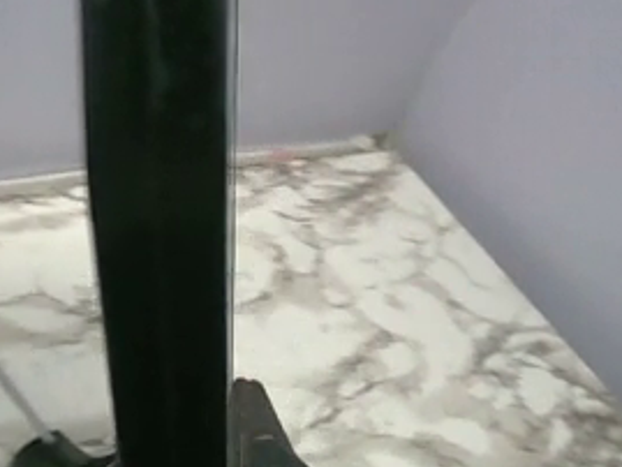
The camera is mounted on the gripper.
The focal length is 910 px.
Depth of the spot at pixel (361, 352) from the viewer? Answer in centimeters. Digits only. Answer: 64.5
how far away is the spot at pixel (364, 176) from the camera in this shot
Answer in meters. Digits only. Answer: 0.818
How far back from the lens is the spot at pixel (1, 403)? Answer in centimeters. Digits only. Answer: 48.6
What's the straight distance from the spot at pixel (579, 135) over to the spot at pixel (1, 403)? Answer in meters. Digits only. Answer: 0.514
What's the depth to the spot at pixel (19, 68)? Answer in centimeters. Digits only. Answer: 56.6
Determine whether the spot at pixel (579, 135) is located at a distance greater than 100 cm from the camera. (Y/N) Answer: N
